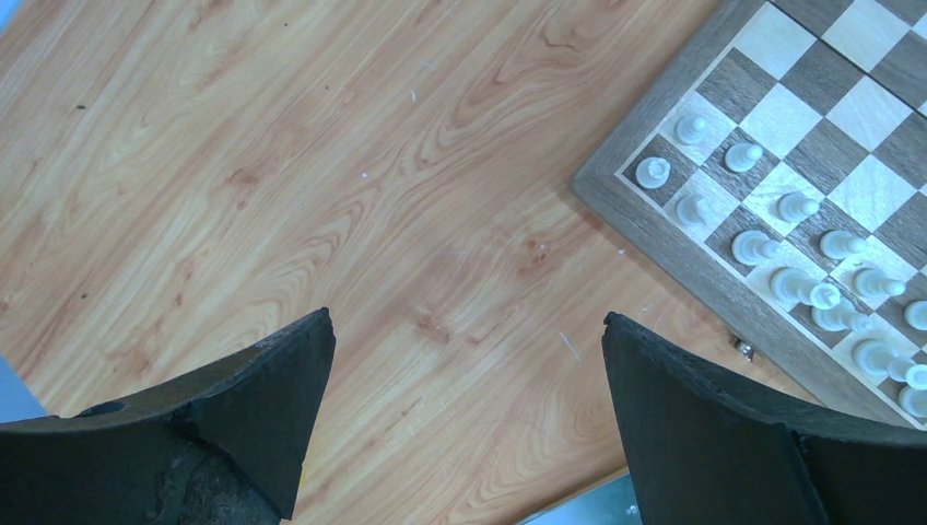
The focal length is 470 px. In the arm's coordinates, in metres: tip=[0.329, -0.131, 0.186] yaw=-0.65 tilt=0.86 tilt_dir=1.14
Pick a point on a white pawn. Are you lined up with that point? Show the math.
White pawn: at (754, 248)
Going straight down, the gripper lands at: (529, 280)
Error right in the picture ~ 0.124 m
Error up in the picture ~ 0.024 m
Picture right, in the arm's axes = (cos(yaw), sin(yaw)) = (cos(-0.65), sin(-0.65)) = (0.796, -0.605)
Picture up, in the arm's axes = (-sin(yaw), cos(yaw)) = (0.605, 0.796)
Move = error right * picture right + error up * picture up = 0.124 * (0.796, -0.605) + 0.024 * (0.605, 0.796) = (0.113, -0.056) m
New position = tip + move = (0.329, -0.131) + (0.113, -0.056) = (0.442, -0.187) m
Length of the move = sqrt(0.113**2 + (-0.056)**2) = 0.126 m
Lined up (within 0.02 m)? 0.126 >= 0.02, so no
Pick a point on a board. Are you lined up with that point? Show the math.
Board: at (799, 73)
Going straight down, the gripper lands at: (529, 280)
Error right in the picture ~ 0.147 m
Error up in the picture ~ 0.119 m
Picture right, in the arm's axes = (cos(yaw), sin(yaw)) = (cos(-0.65), sin(-0.65)) = (0.796, -0.605)
Picture up, in the arm's axes = (-sin(yaw), cos(yaw)) = (0.605, 0.796)
Move = error right * picture right + error up * picture up = 0.147 * (0.796, -0.605) + 0.119 * (0.605, 0.796) = (0.189, 0.006) m
New position = tip + move = (0.329, -0.131) + (0.189, 0.006) = (0.518, -0.125) m
Length of the move = sqrt(0.189**2 + 0.006**2) = 0.189 m
Lined up (within 0.02 m)? 0.189 >= 0.02, so no
